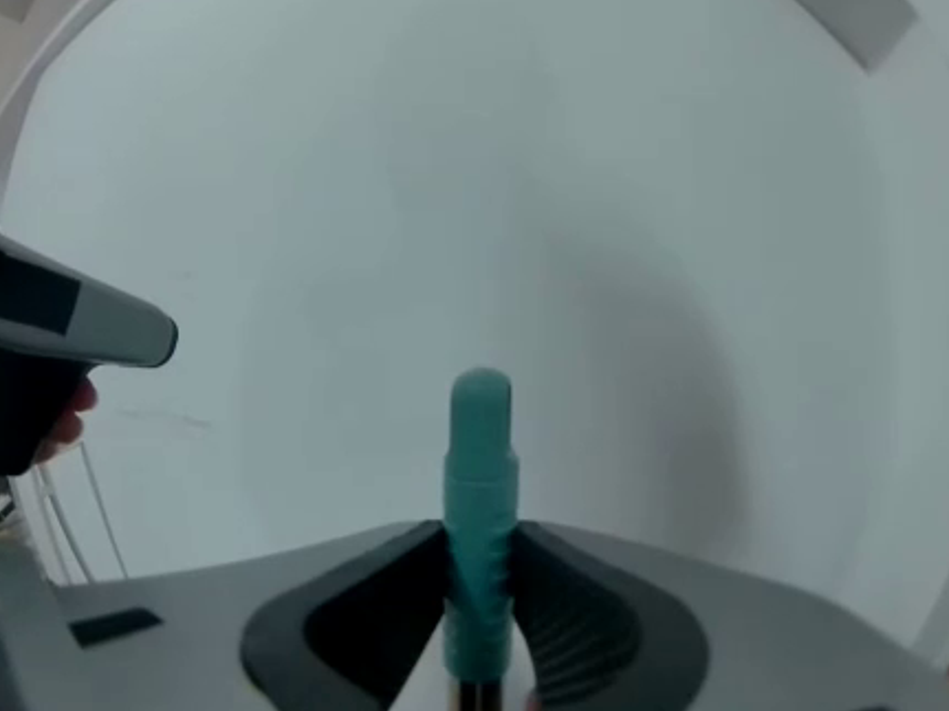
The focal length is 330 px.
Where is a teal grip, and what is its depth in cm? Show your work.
Pixel: (483, 469)
Opposite edges: (445, 524), (514, 524)
Size in pixels = 514 - 445 = 69 px
Real size: about 2.2 cm
Distance from the camera = focal length * real size / size in pixels = 330 * 2.2 / 69 = 10.5 cm
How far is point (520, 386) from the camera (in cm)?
32.4
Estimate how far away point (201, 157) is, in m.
0.345
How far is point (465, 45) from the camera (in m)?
0.304
